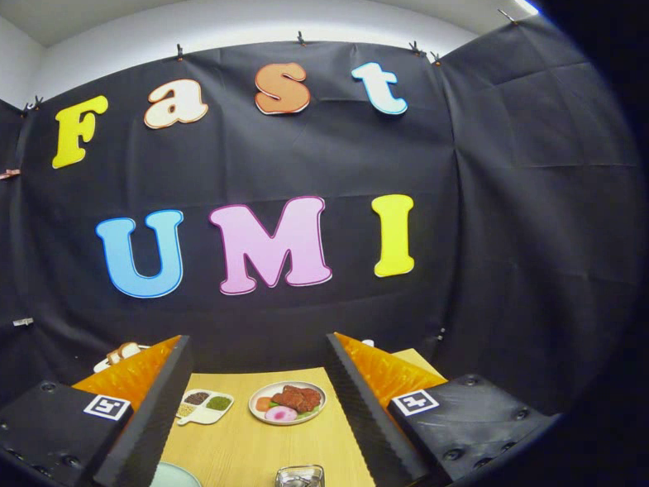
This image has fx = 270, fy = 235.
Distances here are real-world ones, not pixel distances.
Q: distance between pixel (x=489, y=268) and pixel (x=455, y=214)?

11.4 inches.

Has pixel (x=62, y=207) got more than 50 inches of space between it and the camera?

No.

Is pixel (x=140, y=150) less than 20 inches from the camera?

No.

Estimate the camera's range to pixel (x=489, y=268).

36.6 inches.

